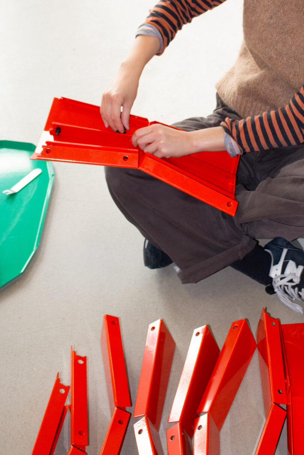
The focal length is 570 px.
Q1. Which of the red metal part at pixel <121, 152> or the sneaker at pixel <155, 256> is the shorter distance from the camera? Tell me briefly.
A1. Going with the red metal part.

Q2. What is the longest dimension of the red metal part at pixel <121, 152>? Report lengths in meters. Round it. Tell me briefly.
A2. I'd guess 0.4 meters.

